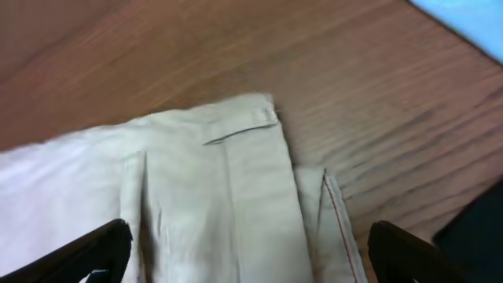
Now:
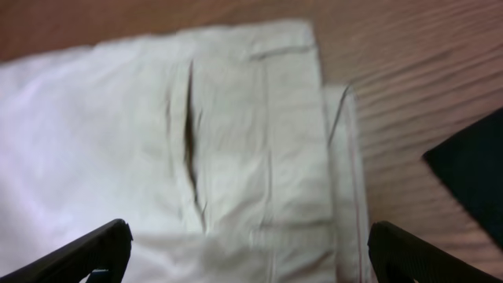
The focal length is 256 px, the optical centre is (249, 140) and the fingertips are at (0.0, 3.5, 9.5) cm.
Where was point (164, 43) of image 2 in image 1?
[114, 134]
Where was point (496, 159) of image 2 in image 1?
out of view
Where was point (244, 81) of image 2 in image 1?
[204, 169]
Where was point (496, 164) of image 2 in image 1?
out of view
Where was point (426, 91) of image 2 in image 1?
[416, 157]
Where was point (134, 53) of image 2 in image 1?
[82, 147]
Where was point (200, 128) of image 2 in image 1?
[160, 232]
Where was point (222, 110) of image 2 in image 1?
[182, 207]
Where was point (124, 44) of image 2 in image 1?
[73, 138]
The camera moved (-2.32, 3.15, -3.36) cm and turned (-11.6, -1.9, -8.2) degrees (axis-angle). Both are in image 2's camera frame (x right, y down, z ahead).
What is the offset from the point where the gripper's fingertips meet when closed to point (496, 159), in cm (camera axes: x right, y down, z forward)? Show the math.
Same point in image 1: out of view, so can't triangulate
Depth ≈ 15.9 cm
Right of the camera ≈ 15.6 cm
Down from the camera ≈ 1.2 cm
From the fingertips = (right, down, depth) - fingertips = (15.6, 1.2, 15.9) - (0.0, 3.5, 9.5) = (15.6, -2.3, 6.4) cm
Between the fingers? no
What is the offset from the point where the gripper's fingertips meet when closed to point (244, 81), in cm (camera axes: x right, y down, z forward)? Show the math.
Same point in image 1: (204, 169)
Lens distortion: small
Corrected for the turn = (204, 169) rotated by (11.6, 1.9, 8.2) degrees = (213, 111)
Parallax in x = 213 - 244 = -31 px
Pixels from centre = 213 - 249 = -36 px
Depth = (focal length * move right - pixels from centre * move ahead) / parallax = (256 * (-2.32) - (-36) * (-3.36)) / (-31) = (-593.92 - 120.96) / (-31) = -714.88 / (-31) = 23.1 cm
Right of the camera = (x - centre x) * depth / focal length = (244 - 249) * 23.1 / 256 = -0.5 cm
Down from the camera = (y - centre y) * depth / focal length = (81 - 140) * 23.1 / 256 = -5.3 cm
From the fingertips = (right, down, depth) - fingertips = (-0.5, -5.3, 23.1) - (0.0, 3.5, 9.5) = (-0.5, -8.8, 13.6) cm
Between the fingers? no
